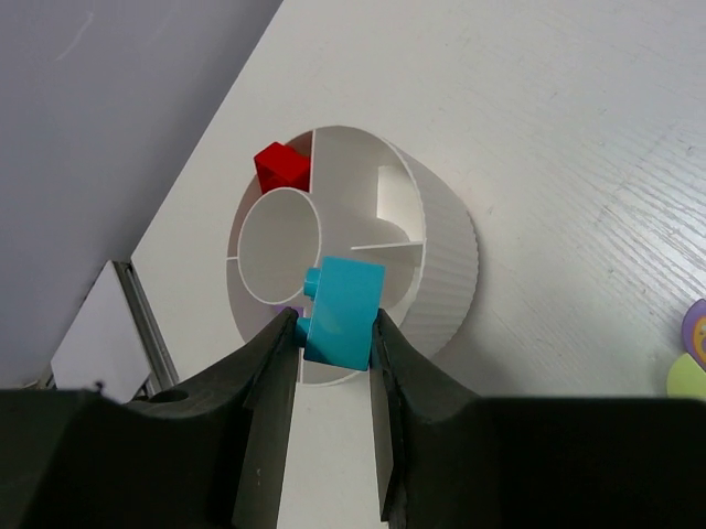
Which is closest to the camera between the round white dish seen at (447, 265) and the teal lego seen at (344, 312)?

the teal lego

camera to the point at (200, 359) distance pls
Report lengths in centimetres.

approx. 45.0 cm

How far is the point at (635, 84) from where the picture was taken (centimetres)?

approx. 24.0 cm

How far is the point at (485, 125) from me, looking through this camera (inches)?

approx. 11.4 in

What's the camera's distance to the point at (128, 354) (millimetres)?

approx. 529 mm

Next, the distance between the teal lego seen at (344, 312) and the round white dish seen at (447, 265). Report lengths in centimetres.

approx. 10.4 cm

